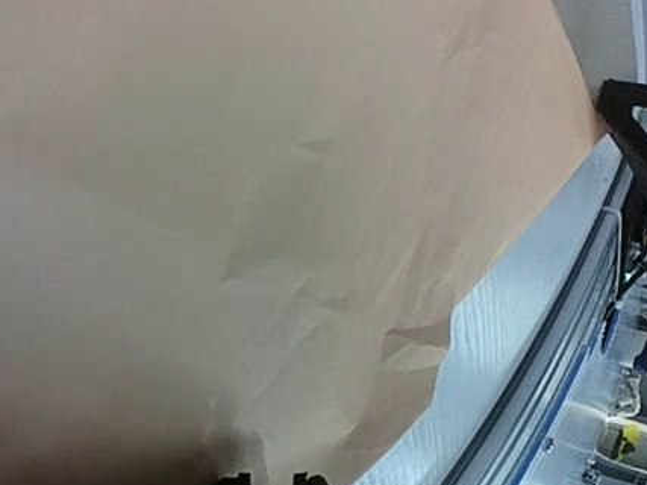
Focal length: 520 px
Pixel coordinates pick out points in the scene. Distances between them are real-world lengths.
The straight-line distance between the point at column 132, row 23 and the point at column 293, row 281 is 59 millimeters.
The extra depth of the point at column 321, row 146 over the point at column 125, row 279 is 23 millimeters.
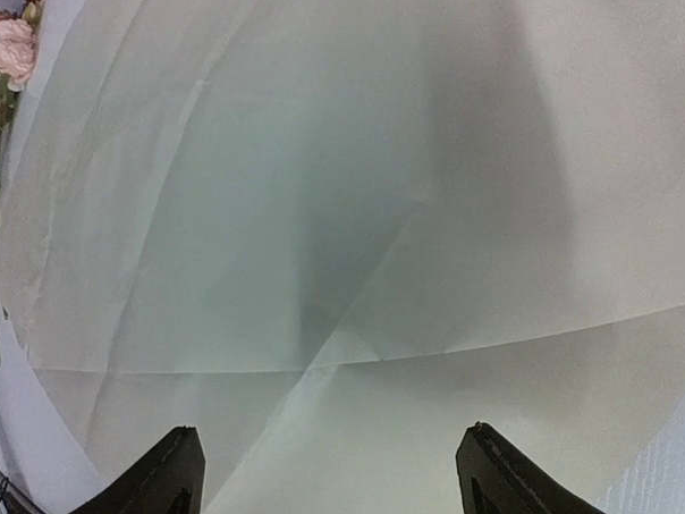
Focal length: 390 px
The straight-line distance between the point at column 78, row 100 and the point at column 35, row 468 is 425 millimeters.
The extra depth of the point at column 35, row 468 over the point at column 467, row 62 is 181 millimeters.
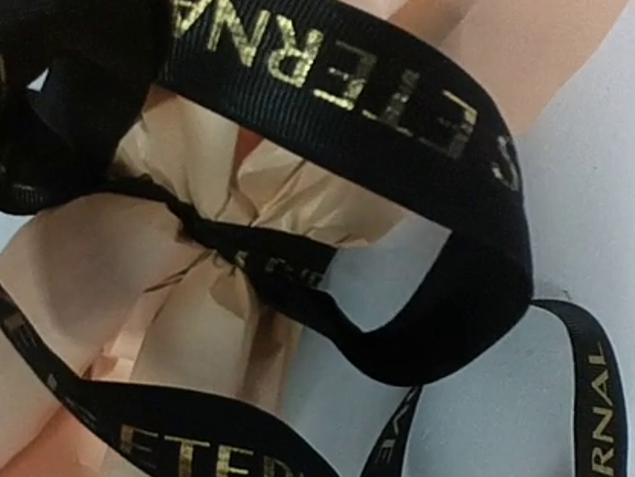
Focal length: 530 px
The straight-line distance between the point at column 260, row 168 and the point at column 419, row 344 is 47 millimeters.
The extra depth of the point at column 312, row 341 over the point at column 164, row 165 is 41 millimeters.
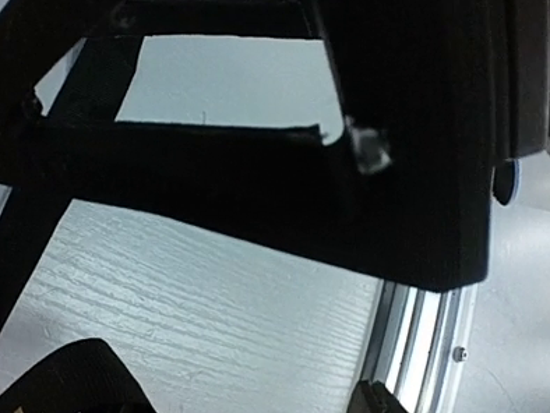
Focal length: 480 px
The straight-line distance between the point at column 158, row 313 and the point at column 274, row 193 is 142 millimeters.
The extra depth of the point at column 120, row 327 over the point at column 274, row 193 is 114 millimeters.
